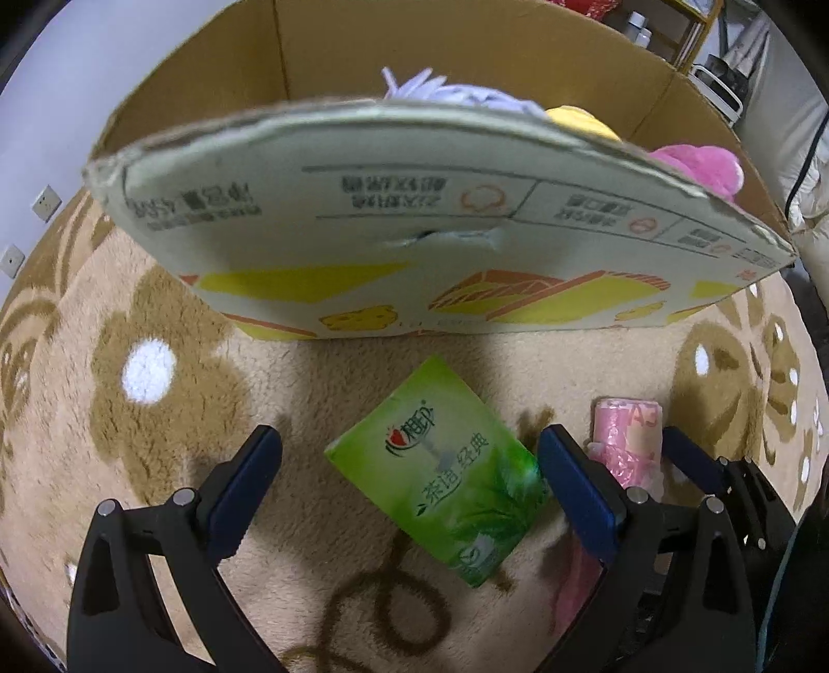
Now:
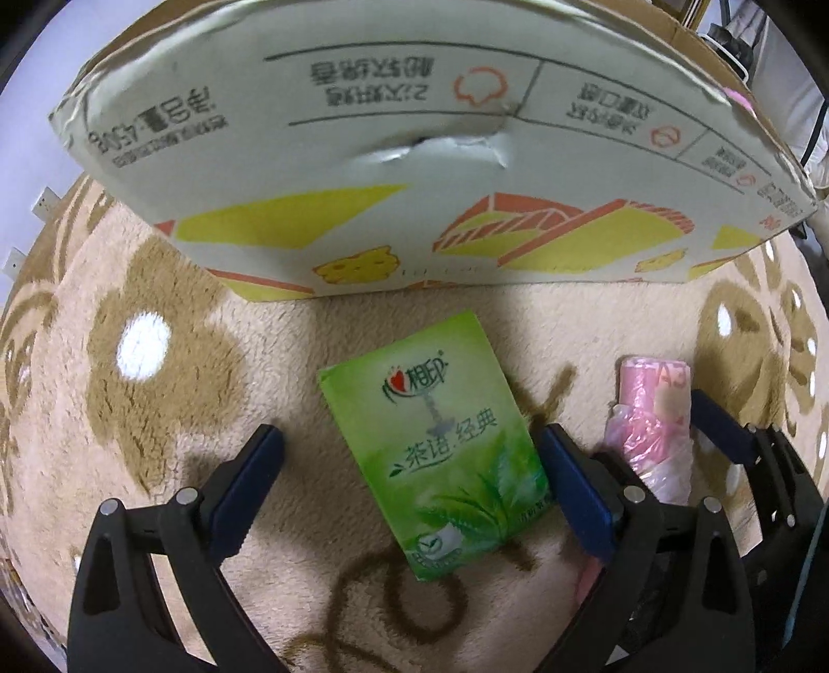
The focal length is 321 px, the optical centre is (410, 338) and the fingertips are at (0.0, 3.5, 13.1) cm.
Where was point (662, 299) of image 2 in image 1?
[642, 342]
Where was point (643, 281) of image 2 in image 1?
[623, 327]
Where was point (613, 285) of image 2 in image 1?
[594, 331]
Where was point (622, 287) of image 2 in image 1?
[602, 332]
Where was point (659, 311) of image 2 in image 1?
[638, 354]
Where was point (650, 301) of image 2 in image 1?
[629, 344]
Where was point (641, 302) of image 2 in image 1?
[621, 346]
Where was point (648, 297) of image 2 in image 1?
[628, 341]
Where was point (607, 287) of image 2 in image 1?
[588, 333]
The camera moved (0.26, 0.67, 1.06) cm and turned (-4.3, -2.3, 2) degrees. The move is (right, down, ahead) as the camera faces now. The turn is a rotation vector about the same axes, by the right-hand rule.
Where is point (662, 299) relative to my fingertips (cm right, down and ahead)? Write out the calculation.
In image 1: (642, 342)
Lens distortion: too large to triangulate
Depth ≈ 11.2 cm
Right of the camera ≈ 11.6 cm
Down from the camera ≈ -1.8 cm
Offset = (right, down, depth) - fingertips = (11.6, -1.8, 11.2) - (0.0, 3.5, 13.1) = (11.6, -5.3, -1.9) cm
Between the fingers? no
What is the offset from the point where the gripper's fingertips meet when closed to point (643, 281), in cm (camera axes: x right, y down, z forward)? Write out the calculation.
In image 1: (623, 327)
Lens distortion: too large to triangulate
Depth ≈ 11.2 cm
Right of the camera ≈ 10.3 cm
Down from the camera ≈ -2.5 cm
Offset = (right, down, depth) - fingertips = (10.3, -2.5, 11.2) - (0.0, 3.5, 13.1) = (10.3, -6.0, -1.9) cm
Between the fingers? no
